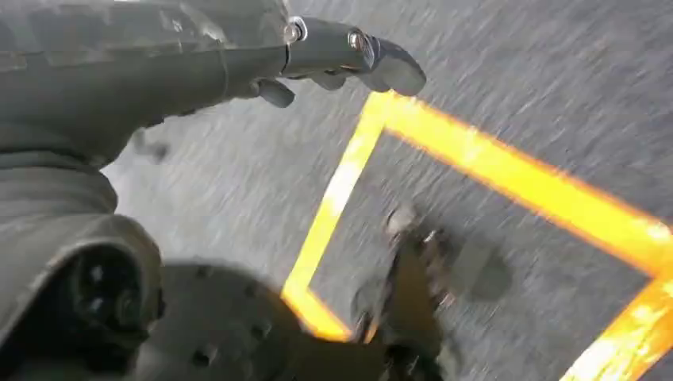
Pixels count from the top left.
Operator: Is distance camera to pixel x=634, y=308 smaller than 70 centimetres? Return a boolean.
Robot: True
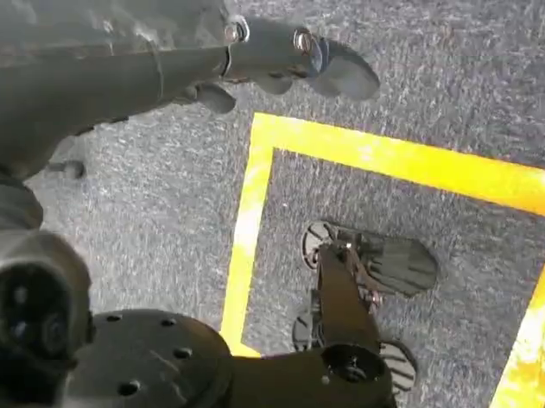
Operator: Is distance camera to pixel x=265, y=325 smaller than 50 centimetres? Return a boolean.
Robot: False
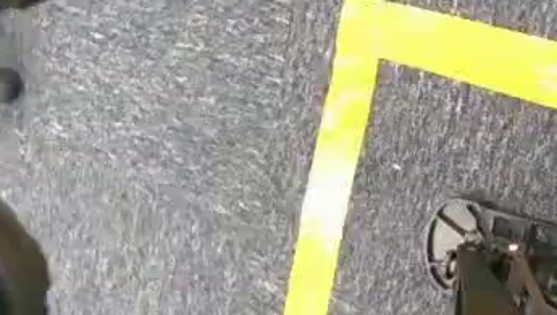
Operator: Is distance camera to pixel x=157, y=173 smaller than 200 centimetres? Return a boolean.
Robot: True
